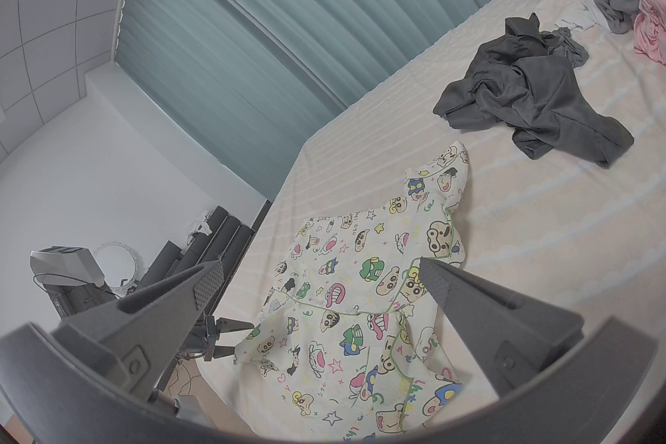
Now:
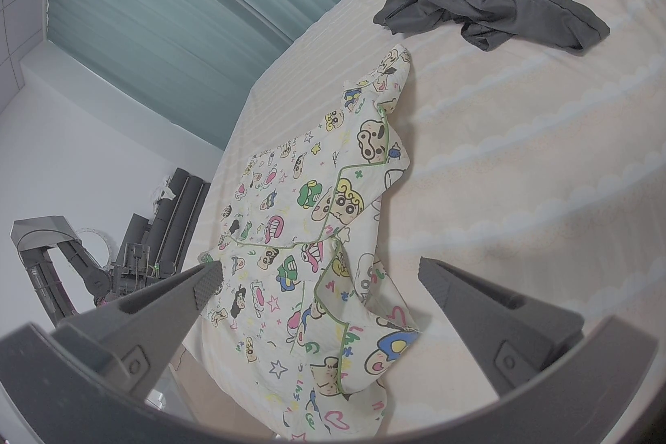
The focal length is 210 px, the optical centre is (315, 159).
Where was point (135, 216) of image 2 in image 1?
[169, 243]
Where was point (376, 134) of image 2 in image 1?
[443, 233]
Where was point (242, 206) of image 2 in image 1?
[298, 266]
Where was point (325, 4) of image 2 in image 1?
[378, 74]
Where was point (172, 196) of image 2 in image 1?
[209, 232]
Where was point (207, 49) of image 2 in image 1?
[264, 102]
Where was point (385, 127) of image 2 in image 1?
[450, 229]
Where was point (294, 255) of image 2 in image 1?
[360, 324]
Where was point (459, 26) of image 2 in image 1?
[511, 130]
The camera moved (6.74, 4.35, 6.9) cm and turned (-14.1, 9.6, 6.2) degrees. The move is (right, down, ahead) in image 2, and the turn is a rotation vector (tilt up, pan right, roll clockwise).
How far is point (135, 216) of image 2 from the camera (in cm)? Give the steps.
In image 1: (169, 243)
Lens distortion: too large to triangulate
Depth by eye ~ 156.7 cm
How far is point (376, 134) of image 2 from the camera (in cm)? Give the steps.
In image 1: (443, 233)
Lens distortion: too large to triangulate
Depth by eye ~ 21.8 cm
